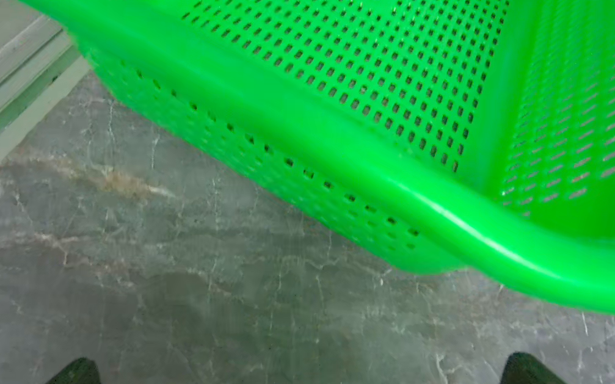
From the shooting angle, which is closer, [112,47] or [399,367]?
[112,47]

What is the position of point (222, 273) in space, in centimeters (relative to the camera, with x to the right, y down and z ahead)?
(-3.5, 3.0, 17.1)

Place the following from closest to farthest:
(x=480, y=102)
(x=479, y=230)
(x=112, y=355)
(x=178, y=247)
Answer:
(x=479, y=230), (x=112, y=355), (x=178, y=247), (x=480, y=102)

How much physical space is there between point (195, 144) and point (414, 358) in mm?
127

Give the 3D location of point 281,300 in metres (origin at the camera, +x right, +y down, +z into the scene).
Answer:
(-0.011, 0.041, 0.170)

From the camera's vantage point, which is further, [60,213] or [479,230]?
[60,213]

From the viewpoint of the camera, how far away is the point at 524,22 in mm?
261

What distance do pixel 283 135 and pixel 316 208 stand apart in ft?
0.289

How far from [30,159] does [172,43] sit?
126 mm

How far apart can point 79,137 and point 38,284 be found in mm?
64

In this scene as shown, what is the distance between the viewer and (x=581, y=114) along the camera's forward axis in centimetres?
16.6

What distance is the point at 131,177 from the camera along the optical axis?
0.182 meters

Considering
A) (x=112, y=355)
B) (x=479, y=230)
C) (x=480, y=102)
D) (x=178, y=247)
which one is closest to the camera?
(x=479, y=230)

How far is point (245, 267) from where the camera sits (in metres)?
0.173

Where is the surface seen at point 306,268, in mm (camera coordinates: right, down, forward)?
(0, 30, 178)

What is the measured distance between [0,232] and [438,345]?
18.0 centimetres

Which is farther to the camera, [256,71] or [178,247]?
[178,247]

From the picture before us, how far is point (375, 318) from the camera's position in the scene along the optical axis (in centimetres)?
17.4

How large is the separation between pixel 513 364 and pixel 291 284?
0.094m

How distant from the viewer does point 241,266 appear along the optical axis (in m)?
0.173

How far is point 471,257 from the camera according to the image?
86 millimetres

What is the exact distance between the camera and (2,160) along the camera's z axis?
0.173 metres

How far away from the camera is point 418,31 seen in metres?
0.242
